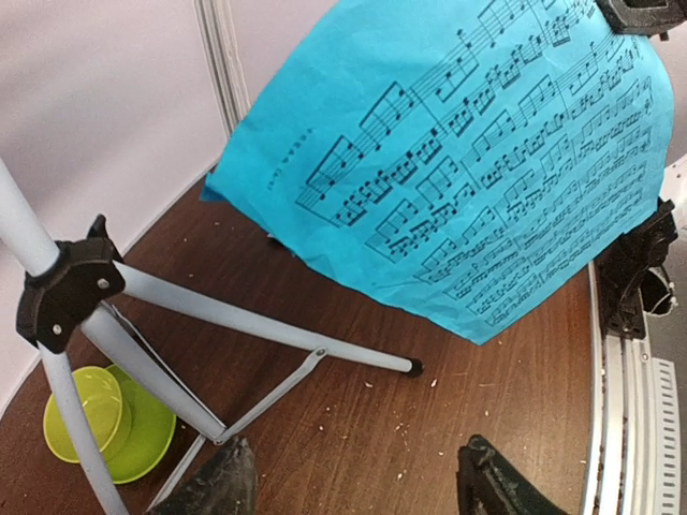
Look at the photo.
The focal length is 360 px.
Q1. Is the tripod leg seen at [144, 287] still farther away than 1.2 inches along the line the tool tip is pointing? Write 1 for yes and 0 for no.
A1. 1

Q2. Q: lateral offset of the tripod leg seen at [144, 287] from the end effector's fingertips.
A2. 103 millimetres to the left or so.

